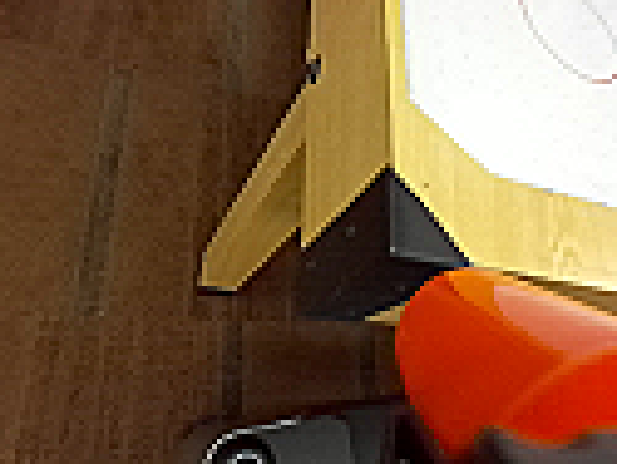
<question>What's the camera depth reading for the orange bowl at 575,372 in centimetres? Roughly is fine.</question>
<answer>9 centimeters</answer>
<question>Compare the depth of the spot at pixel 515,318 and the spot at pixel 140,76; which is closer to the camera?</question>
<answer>The spot at pixel 515,318</answer>
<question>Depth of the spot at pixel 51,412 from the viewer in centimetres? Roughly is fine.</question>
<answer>82 centimeters</answer>
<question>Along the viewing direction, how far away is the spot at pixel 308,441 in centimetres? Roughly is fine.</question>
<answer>68 centimeters</answer>
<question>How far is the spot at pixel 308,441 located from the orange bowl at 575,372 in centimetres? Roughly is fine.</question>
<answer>65 centimeters</answer>
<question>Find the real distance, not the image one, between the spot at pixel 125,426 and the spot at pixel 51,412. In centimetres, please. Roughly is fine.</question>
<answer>12 centimeters</answer>
